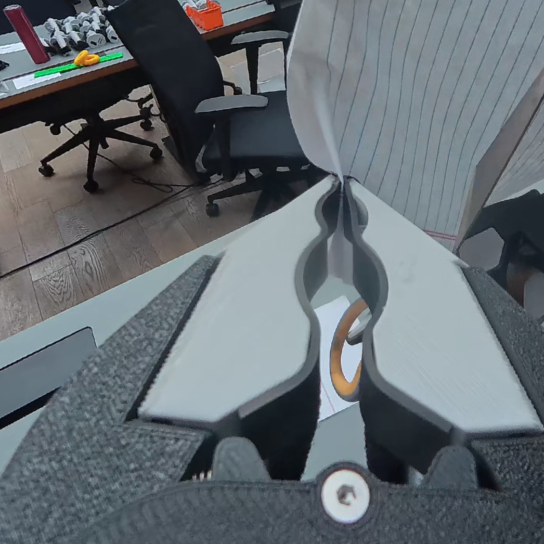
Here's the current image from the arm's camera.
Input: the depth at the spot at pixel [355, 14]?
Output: 11.9 cm.
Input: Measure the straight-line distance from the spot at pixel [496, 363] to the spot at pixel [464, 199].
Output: 10.1 cm.
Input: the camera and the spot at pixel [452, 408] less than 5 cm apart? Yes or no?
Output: No.
